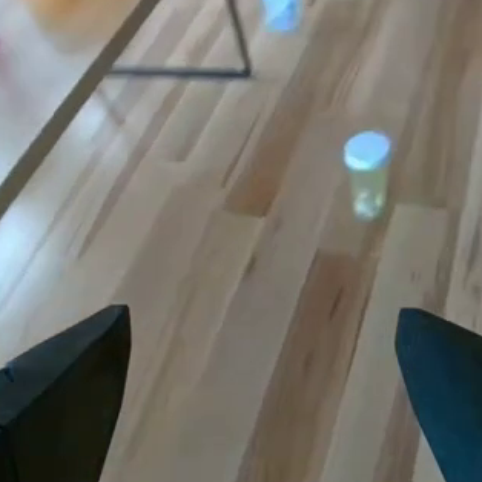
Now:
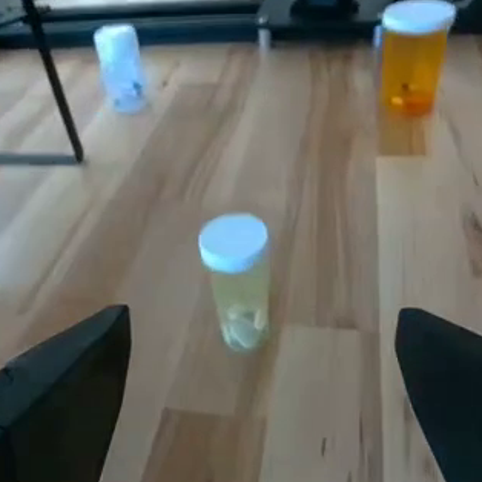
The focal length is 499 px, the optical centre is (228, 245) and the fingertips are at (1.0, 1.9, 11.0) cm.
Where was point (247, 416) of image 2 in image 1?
[366, 258]
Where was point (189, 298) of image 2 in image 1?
[331, 183]
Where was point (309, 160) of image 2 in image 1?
[430, 77]
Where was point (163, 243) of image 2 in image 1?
[313, 146]
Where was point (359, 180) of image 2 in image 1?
[470, 95]
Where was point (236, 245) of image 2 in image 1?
[367, 153]
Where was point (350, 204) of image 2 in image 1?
[458, 116]
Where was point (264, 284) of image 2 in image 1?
[385, 177]
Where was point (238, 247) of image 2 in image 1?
[369, 155]
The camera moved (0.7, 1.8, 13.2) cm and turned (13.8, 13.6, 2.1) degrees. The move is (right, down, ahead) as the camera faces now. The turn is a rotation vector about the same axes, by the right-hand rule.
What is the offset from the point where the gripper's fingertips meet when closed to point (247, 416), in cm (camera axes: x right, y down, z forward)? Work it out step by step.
Same point in image 1: (366, 258)
Lens distortion: small
Corrected for the turn = (366, 258) rotated by (-13.8, -13.6, -2.1) degrees = (249, 376)
Disparity in y = 376 - 416 = -40 px
Pixels from centre = 376 - 245 = 131 px
Depth = (focal length × move down - pixels from centre × move ahead) / disparity = (499 × 1.8 - 131 × 13.2) / (-40) = (898.2 - 1729.2) / (-40) = -831 / (-40) = 20.8 cm
Right of the camera = (x - centre x) × depth / focal length = (247 - 228) × 20.8 / 499 = 0.8 cm
Down from the camera = (y - centre y) × depth / focal length = (416 - 245) × 20.8 / 499 = 7.1 cm
From the fingertips = (right, down, depth) - fingertips = (0.8, 7.1, 20.8) - (1.0, 1.9, 11.0) = (-0.2, 5.2, 9.8) cm
Between the fingers? no
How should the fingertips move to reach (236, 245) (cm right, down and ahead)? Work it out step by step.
Same point in image 1: (367, 153)
Lens distortion: small
Corrected for the turn = (367, 153) rotated by (-13.8, -13.6, -2.1) degrees = (242, 273)
Disparity in y = 273 - 245 = 28 px
Pixels from centre = 273 - 245 = 28 px
Depth = (focal length × move down - pixels from centre × move ahead) / disparity = (499 × 1.8 - 28 × 13.2) / 28 = (898.2 - 369.6) / 28 = 528.6 / 28 = 18.9 cm
Right of the camera = (x - centre x) × depth / focal length = (236 - 228) × 18.9 / 499 = 0.3 cm
Down from the camera = (y - centre y) × depth / focal length = (245 - 245) × 18.9 / 499 = 0.0 cm
From the fingertips = (right, down, depth) - fingertips = (0.3, 0.0, 18.9) - (1.0, 1.9, 11.0) = (-0.7, -1.9, 7.9) cm
Between the fingers? no
